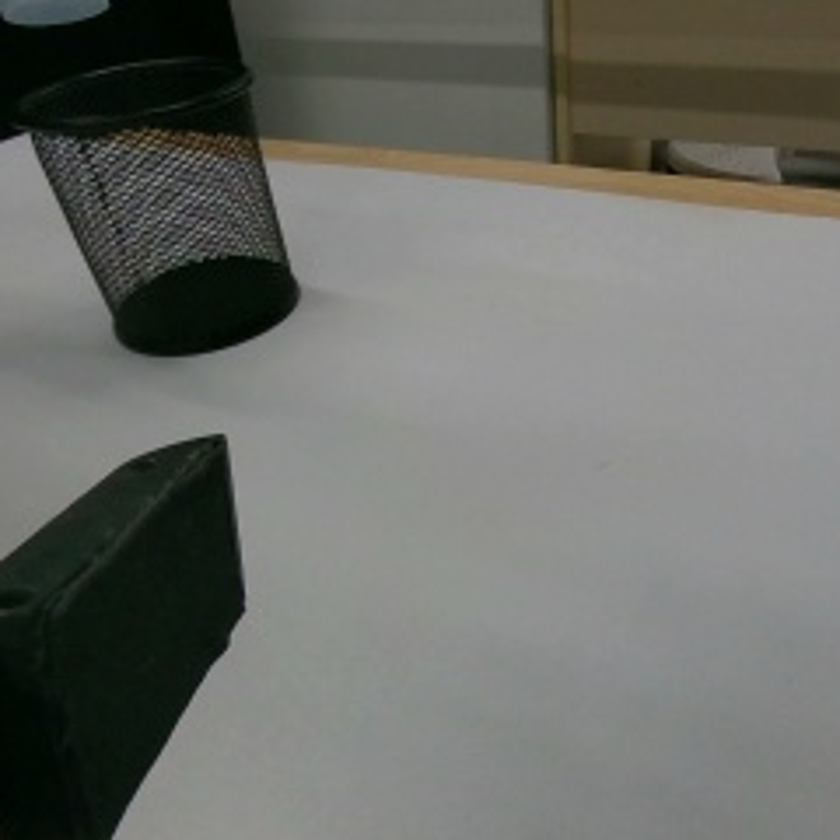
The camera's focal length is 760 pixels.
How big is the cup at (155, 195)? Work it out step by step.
True size ≈ 12.5 cm
Endpoints: (126, 64), (191, 350)
Apparent size = √((191 - 126)² + (350 - 64)²) = 293 px
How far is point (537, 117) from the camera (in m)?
1.49
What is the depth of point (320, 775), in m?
0.17
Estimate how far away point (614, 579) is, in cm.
20.5
